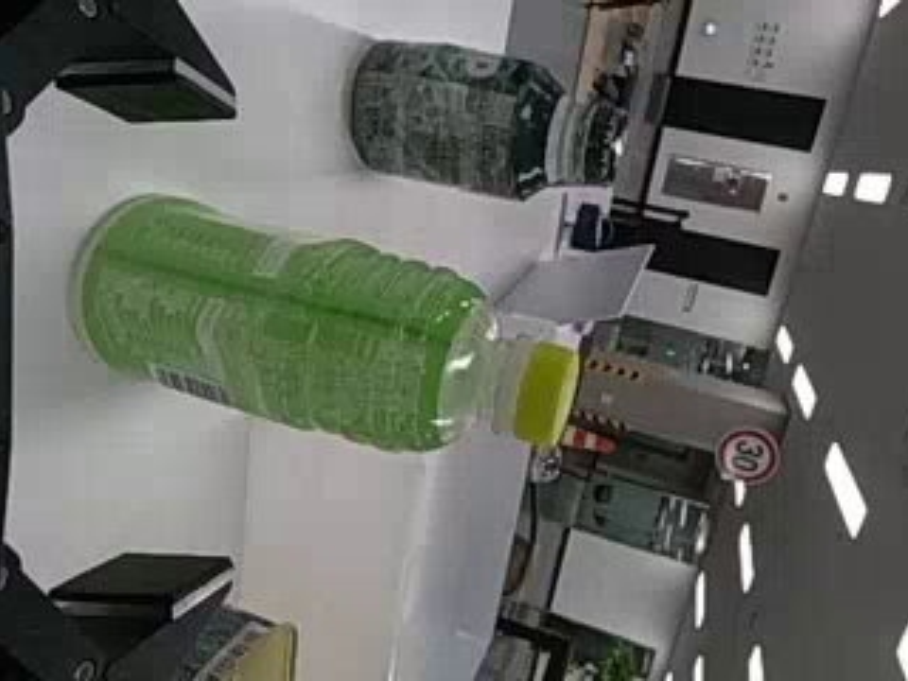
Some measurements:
The width across the bottle near [333, 336] works out to 2.3 inches.
The longest side of the bottle near [333, 336] is approximately 6.1 inches.
